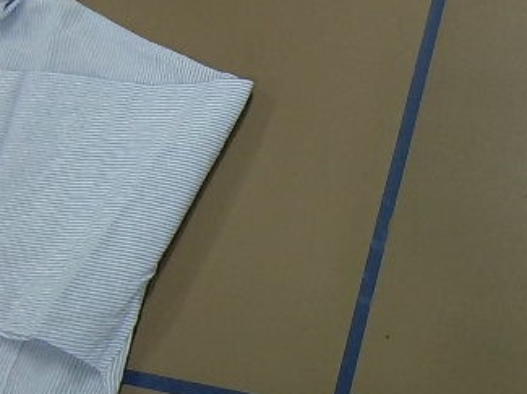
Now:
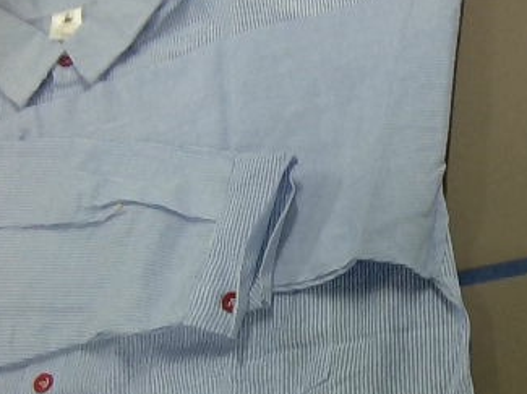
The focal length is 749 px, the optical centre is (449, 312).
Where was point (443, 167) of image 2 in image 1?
[150, 275]
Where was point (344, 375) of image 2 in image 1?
out of view
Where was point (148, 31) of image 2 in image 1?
out of view
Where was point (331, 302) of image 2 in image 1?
[16, 356]
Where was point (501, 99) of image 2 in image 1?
[228, 230]
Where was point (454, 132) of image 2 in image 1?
[179, 243]
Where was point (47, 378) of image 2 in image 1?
out of view
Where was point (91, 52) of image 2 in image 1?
out of view
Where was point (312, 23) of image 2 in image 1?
[108, 87]
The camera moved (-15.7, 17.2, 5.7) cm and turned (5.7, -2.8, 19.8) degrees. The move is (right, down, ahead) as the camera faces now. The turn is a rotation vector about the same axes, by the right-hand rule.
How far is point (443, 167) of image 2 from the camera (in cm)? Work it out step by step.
In image 1: (150, 275)
Lens distortion: small
Corrected for the turn = (150, 275) rotated by (-5.7, 2.8, -19.8) degrees = (207, 444)
Disparity in y = 444 - 167 = 277 px
Pixels from centre = 444 - 312 = 132 px
Depth = (focal length * move down - pixels from centre * move ahead) / disparity = (749 * 17.2 - 132 * 5.7) / 277 = (12882.8 - 752.4) / 277 = 12130.4 / 277 = 43.8 cm
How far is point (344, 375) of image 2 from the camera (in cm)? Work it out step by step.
In image 1: out of view, so can't triangulate
Estimated depth ≈ 41.8 cm
